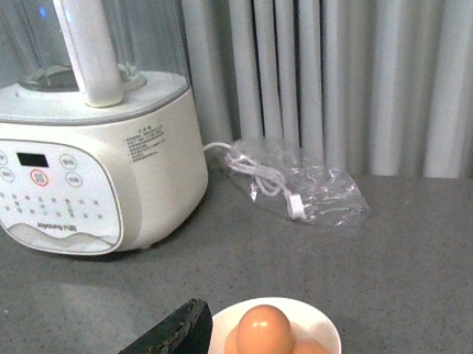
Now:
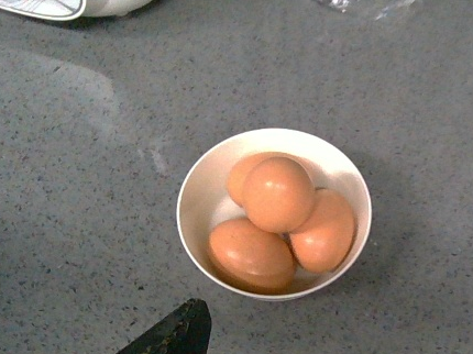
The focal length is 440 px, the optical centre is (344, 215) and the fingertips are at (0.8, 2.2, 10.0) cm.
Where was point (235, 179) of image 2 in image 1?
[231, 339]
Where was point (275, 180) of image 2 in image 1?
[260, 320]
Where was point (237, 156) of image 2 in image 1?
[232, 324]
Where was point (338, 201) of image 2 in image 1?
[314, 344]
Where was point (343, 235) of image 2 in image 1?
out of view
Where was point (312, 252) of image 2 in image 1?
out of view
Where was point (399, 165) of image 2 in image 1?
[367, 321]
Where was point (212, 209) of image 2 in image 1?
out of view
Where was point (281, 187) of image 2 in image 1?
[265, 325]
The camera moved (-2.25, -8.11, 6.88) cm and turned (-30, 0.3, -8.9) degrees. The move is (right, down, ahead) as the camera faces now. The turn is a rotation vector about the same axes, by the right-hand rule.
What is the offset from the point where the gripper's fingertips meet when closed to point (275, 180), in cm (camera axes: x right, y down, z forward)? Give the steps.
Match in image 1: (260, 320)
Lens distortion: small
Without the rotation = (260, 320) rotated by (30, -0.3, 8.9) degrees = (259, 70)
Shift in y = 70 - 180 = -110 px
Pixels from centre = 70 - 215 = -145 px
Depth = (focal length * move down - pixels from centre * move ahead) / shift = (440 * (-8.11) - (-145) * 6.88) / (-110) = (-3568.4 - (-997.6)) / (-110) = -2570.8 / (-110) = 23.4 cm
Right of the camera = (x - centre x) * depth / focal length = (275 - 344) * 23.4 / 440 = -3.7 cm
Down from the camera = (y - centre y) * depth / focal length = (180 - 215) * 23.4 / 440 = -1.9 cm
Offset = (right, down, depth) - fingertips = (-3.7, -1.9, 23.4) - (0.8, 2.2, 10.0) = (-4.5, -4.1, 13.4) cm
Between the fingers? no
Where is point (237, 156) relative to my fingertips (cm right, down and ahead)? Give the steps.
Match in image 1: (232, 324)
Lens distortion: small
Without the rotation = (232, 324) rotated by (30, -0.3, 8.9) degrees = (230, 69)
Shift in y = 69 - 156 = -87 px
Pixels from centre = 69 - 215 = -146 px
Depth = (focal length * move down - pixels from centre * move ahead) / shift = (440 * (-8.11) - (-146) * 6.88) / (-87) = (-3568.4 - (-1004.48)) / (-87) = -2563.92 / (-87) = 29.5 cm
Right of the camera = (x - centre x) * depth / focal length = (237 - 344) * 29.5 / 440 = -7.2 cm
Down from the camera = (y - centre y) * depth / focal length = (156 - 215) * 29.5 / 440 = -4.0 cm
Offset = (right, down, depth) - fingertips = (-7.2, -4.0, 29.5) - (0.8, 2.2, 10.0) = (-8.0, -6.2, 19.5) cm
Between the fingers? no
